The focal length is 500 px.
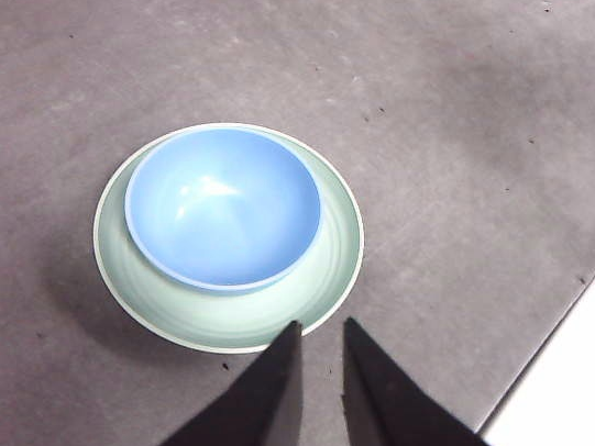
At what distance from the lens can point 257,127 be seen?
469 mm

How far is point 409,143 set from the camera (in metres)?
0.49

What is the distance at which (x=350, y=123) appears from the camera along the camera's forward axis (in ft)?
1.61

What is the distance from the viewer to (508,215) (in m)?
0.46

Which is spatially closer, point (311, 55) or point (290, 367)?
point (290, 367)

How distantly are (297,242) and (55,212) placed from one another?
18.6 cm

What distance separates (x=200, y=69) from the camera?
1.634 feet

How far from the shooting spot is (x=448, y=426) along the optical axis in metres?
0.07

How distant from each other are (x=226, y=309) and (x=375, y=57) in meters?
0.34

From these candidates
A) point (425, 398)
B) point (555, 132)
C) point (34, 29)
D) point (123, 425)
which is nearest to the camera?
point (425, 398)

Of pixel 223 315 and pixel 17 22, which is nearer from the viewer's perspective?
pixel 223 315

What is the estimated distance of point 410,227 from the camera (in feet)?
1.43

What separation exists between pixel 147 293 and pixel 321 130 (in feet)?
0.75

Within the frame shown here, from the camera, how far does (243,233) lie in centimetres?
41.0

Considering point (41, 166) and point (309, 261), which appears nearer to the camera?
point (309, 261)

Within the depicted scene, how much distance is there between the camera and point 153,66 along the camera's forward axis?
48.9 centimetres

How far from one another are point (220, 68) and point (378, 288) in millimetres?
271

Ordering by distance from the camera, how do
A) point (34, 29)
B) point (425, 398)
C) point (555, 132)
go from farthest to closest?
point (555, 132) → point (34, 29) → point (425, 398)

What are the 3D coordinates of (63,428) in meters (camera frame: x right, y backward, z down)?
(-0.143, -0.318, 0.127)

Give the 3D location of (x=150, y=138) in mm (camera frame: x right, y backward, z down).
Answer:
(-129, -445, -74)

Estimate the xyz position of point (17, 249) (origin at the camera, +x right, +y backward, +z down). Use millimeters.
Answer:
(-202, -373, 19)

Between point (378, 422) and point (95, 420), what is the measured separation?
297 mm

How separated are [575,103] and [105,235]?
0.52 metres
